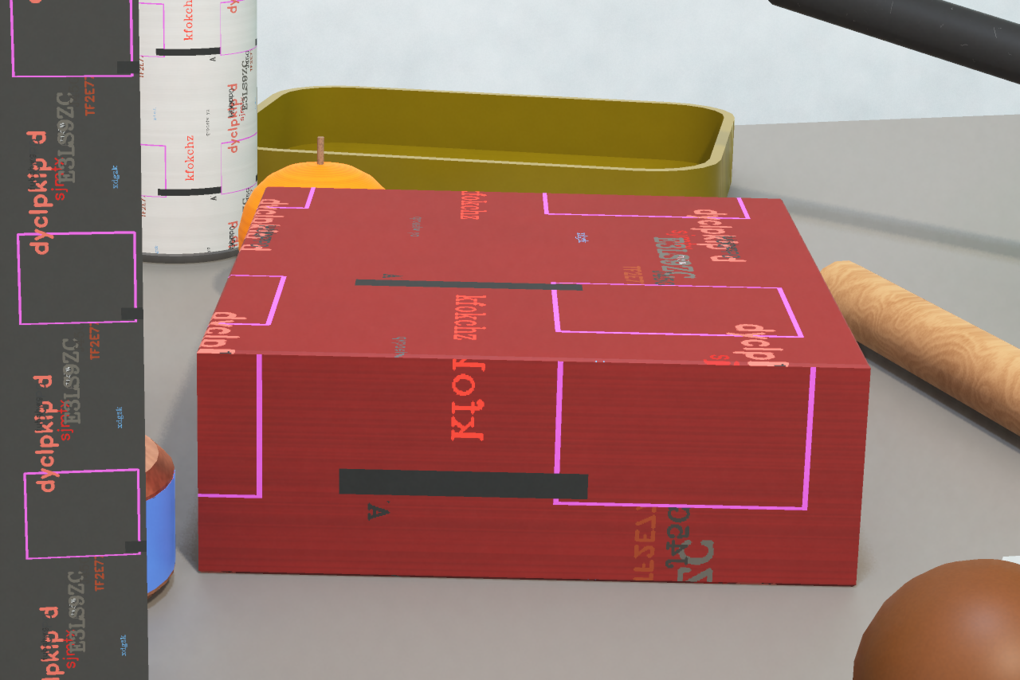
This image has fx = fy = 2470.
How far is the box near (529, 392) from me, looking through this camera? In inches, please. 25.6 inches
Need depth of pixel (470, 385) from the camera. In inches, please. 25.6 inches
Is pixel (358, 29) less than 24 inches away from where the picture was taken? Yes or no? no
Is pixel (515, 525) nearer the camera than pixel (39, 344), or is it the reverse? pixel (39, 344)
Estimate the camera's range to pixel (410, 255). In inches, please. 29.7 inches
